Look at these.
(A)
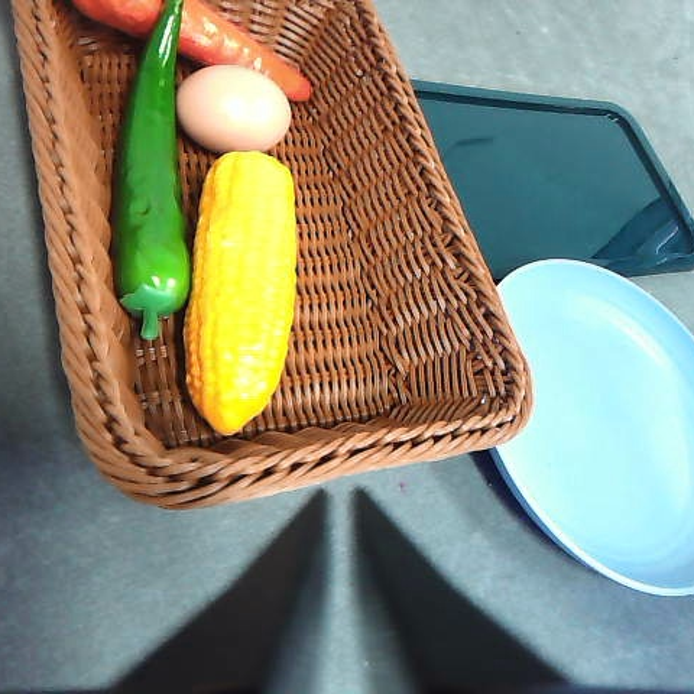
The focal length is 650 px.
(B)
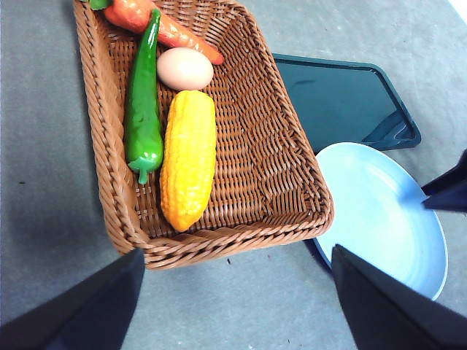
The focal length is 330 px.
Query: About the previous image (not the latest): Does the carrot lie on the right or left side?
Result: Left
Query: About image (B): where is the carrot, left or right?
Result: Left
